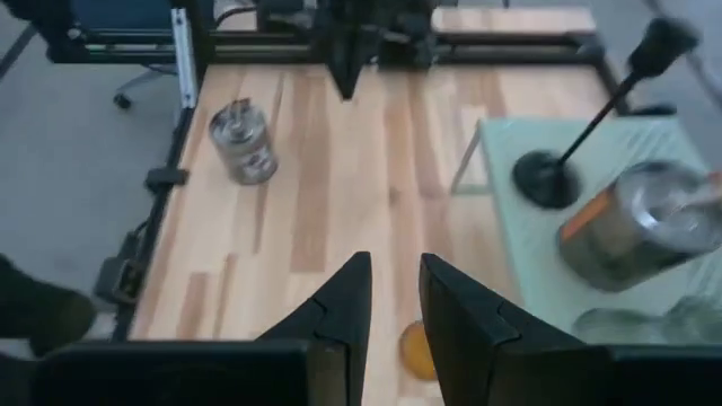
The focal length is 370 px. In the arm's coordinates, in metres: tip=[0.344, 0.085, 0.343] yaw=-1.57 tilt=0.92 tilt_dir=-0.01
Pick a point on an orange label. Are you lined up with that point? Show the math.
Orange label: at (598, 203)
Where the gripper would land if lowered straight down: (363, 389)
Gap right in the picture ≈ 0.179 m
Gap up in the picture ≈ 0.113 m
Picture right, in the arm's axes = (cos(yaw), sin(yaw)) = (cos(-1.57), sin(-1.57)) = (0.001, -1.000)
Picture up, in the arm's axes = (-sin(yaw), cos(yaw)) = (1.000, 0.001)
Move = gap right · picture right + gap up · picture up = 0.179 · (0.001, -1.000) + 0.113 · (1.000, 0.001) = (0.113, -0.179) m
New position = tip + move = (0.344, 0.085) + (0.113, -0.179) = (0.457, -0.094) m
Length of the move = √(0.113² + (-0.179)²) = 0.212 m
Lined up (within 0.02 m)? 0.212 ≥ 0.02, so no
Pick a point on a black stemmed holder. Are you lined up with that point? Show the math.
Black stemmed holder: at (545, 176)
Where the gripper would land if lowered straight down: (363, 389)
Gap right in the picture ≈ 0.171 m
Gap up in the picture ≈ 0.171 m
Picture right, in the arm's axes = (cos(yaw), sin(yaw)) = (cos(-1.57), sin(-1.57)) = (0.001, -1.000)
Picture up, in the arm's axes = (-sin(yaw), cos(yaw)) = (1.000, 0.001)
Move = gap right · picture right + gap up · picture up = 0.171 · (0.001, -1.000) + 0.171 · (1.000, 0.001) = (0.171, -0.171) m
New position = tip + move = (0.344, 0.085) + (0.171, -0.171) = (0.515, -0.086) m
Length of the move = √(0.171² + (-0.171)²) = 0.242 m
Lined up (within 0.02 m)? 0.242 ≥ 0.02, so no
